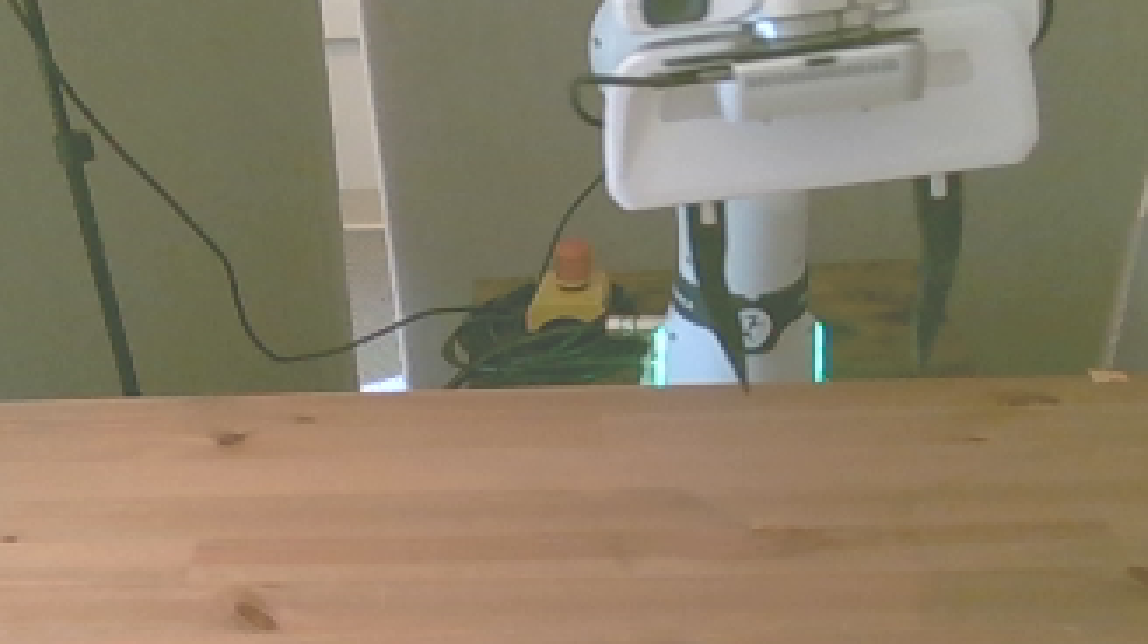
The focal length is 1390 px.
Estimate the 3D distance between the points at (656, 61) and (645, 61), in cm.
0.5
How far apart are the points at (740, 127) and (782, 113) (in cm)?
2.0
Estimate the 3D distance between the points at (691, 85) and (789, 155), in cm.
5.6
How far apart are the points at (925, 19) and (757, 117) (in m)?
0.084
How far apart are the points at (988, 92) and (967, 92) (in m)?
0.009
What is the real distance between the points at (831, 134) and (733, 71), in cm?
5.4
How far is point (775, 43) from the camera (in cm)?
62.7
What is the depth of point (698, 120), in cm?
64.5
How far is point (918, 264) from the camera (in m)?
0.670
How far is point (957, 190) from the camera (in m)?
0.653
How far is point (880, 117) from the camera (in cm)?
63.6
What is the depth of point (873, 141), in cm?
64.1
